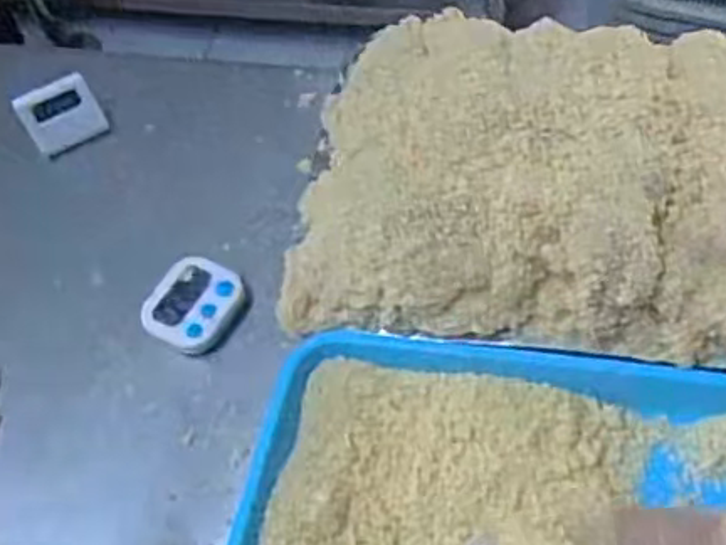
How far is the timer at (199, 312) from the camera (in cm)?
69.5
